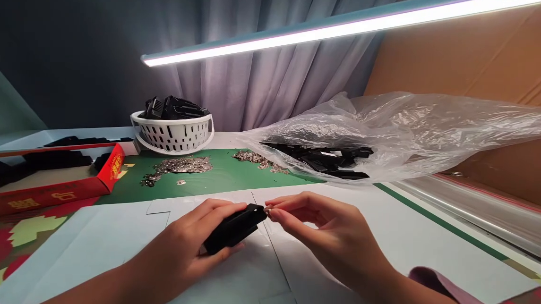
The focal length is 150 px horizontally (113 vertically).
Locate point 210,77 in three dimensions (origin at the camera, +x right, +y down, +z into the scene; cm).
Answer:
(-16.5, -27.4, 38.9)

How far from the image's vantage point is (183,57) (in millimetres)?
228

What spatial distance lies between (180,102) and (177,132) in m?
0.083

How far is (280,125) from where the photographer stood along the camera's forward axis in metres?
0.393

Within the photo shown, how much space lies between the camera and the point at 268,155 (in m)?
0.349

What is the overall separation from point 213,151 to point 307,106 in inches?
15.64

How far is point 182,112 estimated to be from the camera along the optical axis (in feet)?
0.916

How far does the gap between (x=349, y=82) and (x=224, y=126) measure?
0.475 meters

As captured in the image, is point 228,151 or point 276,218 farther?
point 228,151

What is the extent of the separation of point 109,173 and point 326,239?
1.051 ft

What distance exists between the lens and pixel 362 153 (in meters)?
0.352

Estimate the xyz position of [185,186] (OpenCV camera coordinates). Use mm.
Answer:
(-148, 82, 235)

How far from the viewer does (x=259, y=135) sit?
39.1 cm

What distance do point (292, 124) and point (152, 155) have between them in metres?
0.361

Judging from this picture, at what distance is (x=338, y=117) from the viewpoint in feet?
1.209

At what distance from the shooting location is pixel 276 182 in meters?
0.292

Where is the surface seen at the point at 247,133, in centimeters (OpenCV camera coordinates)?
(-6.2, -6.5, 39.2)

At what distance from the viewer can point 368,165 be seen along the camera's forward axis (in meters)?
0.354

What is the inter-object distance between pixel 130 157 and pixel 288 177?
37.1 cm
